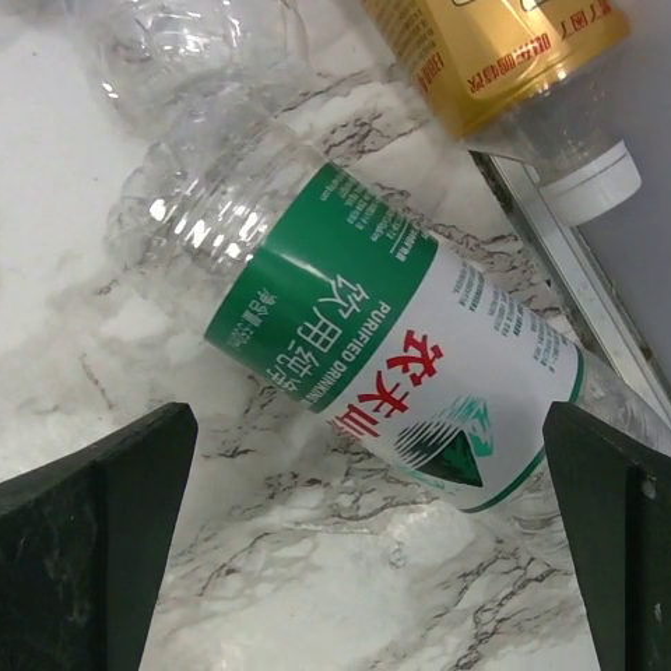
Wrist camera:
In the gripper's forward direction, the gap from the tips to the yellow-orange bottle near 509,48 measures 9 cm.
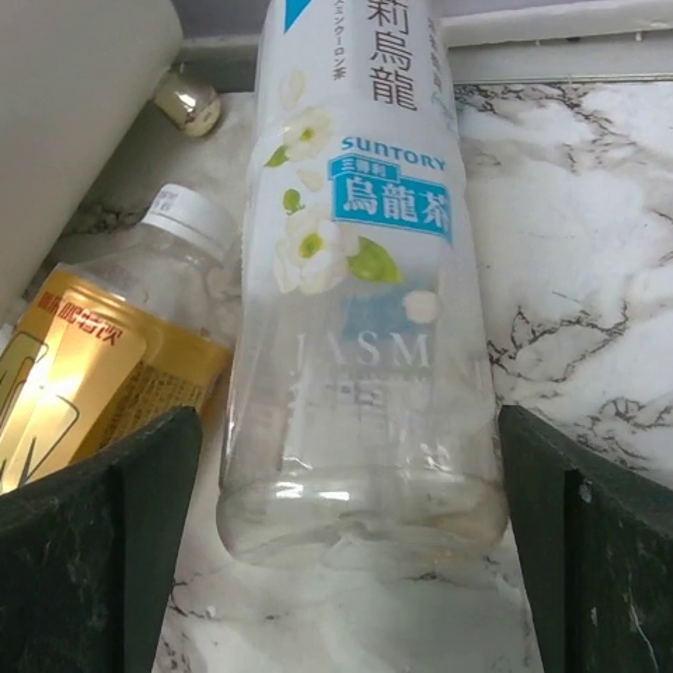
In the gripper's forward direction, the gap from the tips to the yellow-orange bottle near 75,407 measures 2 cm.
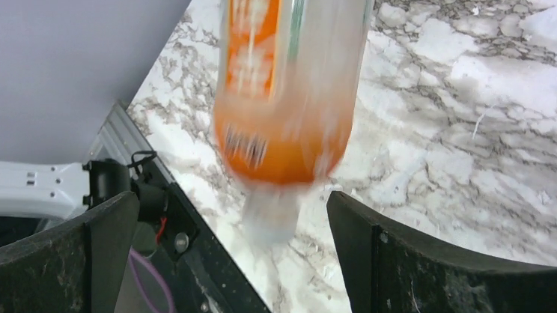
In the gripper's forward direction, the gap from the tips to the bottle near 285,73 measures 2 cm.
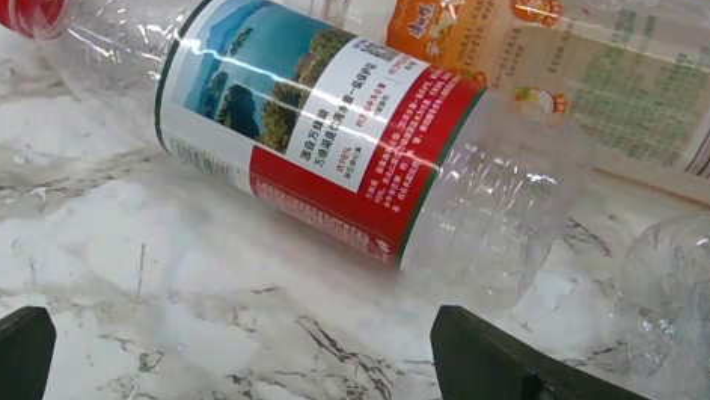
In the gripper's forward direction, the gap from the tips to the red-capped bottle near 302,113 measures 7 cm.
